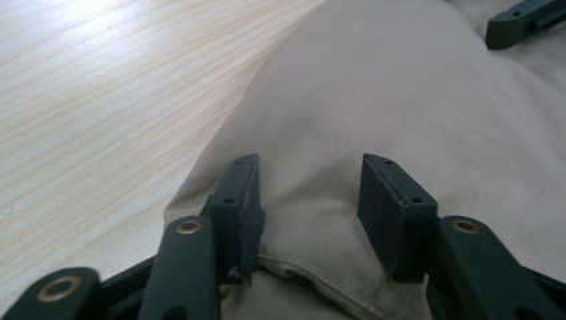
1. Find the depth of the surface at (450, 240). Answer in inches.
Maybe 2.4 in.
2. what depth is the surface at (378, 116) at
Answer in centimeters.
Its depth is about 14.4 cm.
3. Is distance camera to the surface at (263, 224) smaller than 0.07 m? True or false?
false
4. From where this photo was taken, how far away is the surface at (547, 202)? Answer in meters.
I'd estimate 0.134 m.
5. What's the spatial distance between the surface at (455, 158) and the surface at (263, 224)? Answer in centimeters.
About 10.2 cm, straight-line.
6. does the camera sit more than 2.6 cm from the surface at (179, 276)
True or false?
true
